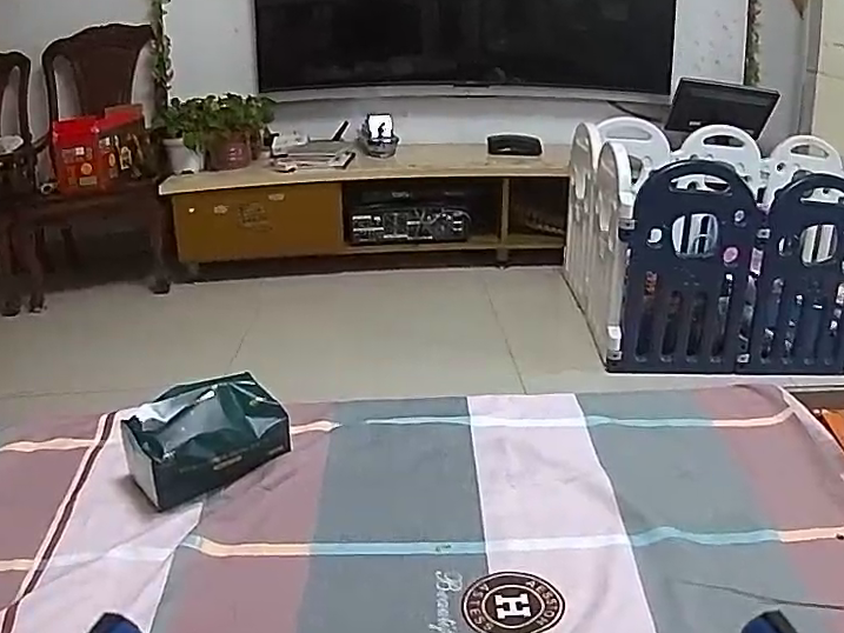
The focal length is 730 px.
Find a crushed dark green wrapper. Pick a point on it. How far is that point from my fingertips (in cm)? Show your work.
Where the fingertips would meet: pixel (436, 606), depth ≈ 13.1 cm
Crushed dark green wrapper: pixel (203, 433), depth ≈ 68.5 cm
Forward = object depth - fingertip depth = 68.5 - 13.1 = 55.4 cm
Right of the fingertips ≈ -22.9 cm
Down from the fingertips ≈ -1.9 cm
Distance = √(forward² + right² + down²) = √(55.4² + (-22.9)² + (-1.9)²) = 60.0 cm
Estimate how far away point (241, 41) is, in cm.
249.8
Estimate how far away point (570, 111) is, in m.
2.721
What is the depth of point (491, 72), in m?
2.613
